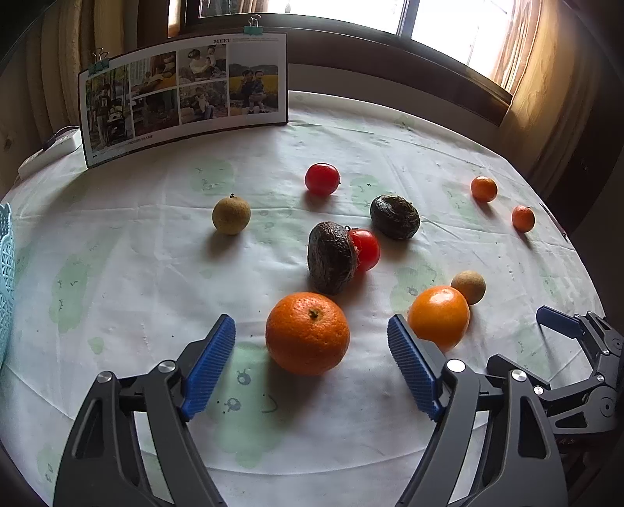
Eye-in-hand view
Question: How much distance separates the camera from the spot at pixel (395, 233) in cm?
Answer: 17.3

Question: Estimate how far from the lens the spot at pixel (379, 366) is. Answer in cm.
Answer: 11.8

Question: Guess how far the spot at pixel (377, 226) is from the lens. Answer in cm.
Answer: 18.2

